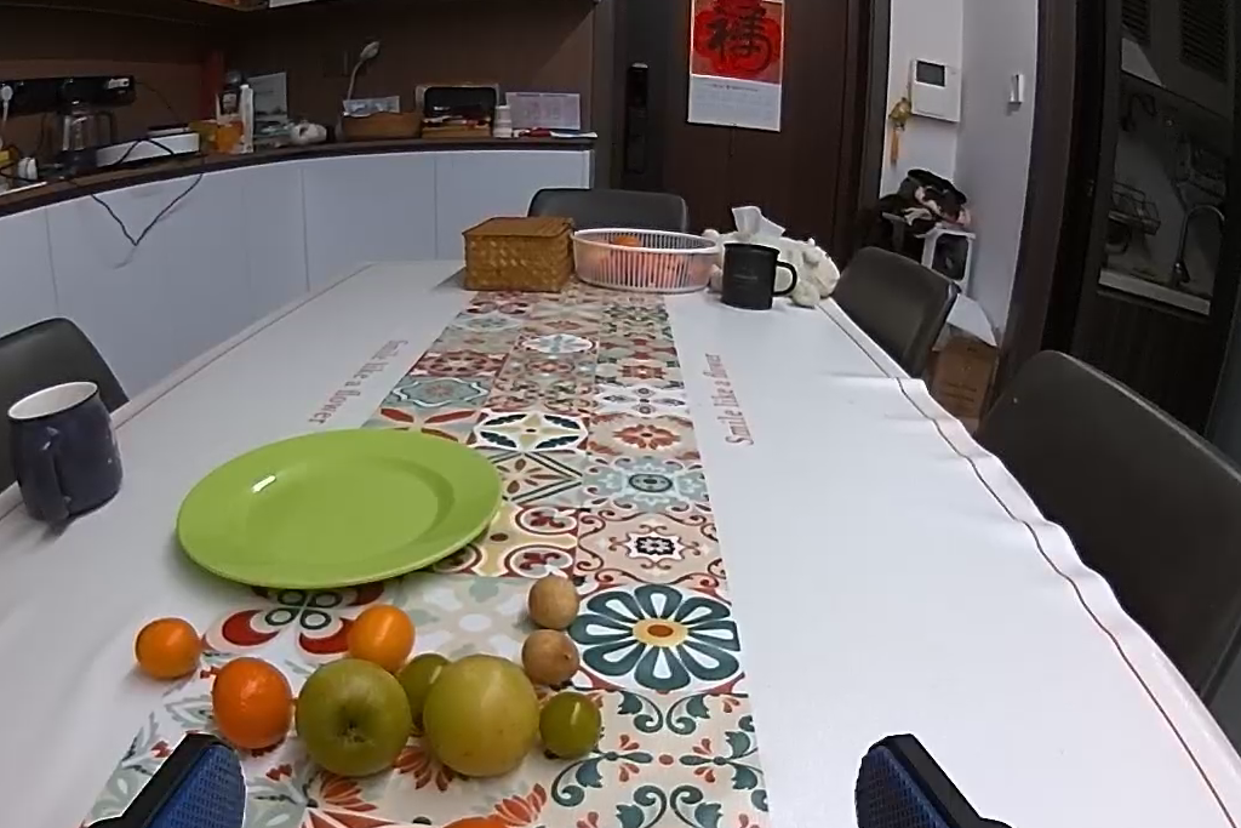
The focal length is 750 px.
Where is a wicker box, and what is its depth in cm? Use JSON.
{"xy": [519, 253], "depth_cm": 112.2}
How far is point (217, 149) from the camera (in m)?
1.734
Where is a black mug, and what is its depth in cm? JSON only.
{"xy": [753, 275], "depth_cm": 107.8}
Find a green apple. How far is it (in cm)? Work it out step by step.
Position in the image: (353, 717)
Opposite edges: (301, 693), (404, 745)
Apparent size = √((404 - 301)² + (745 - 693)²) = 115 px
True size ≈ 4.7 cm
Distance from the camera = focal length × true size / apparent size = 750 × 4.7 / 115 = 30.7 cm
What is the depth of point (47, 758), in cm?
28.5
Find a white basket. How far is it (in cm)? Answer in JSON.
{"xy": [646, 253], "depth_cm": 112.0}
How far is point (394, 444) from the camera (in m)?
0.564
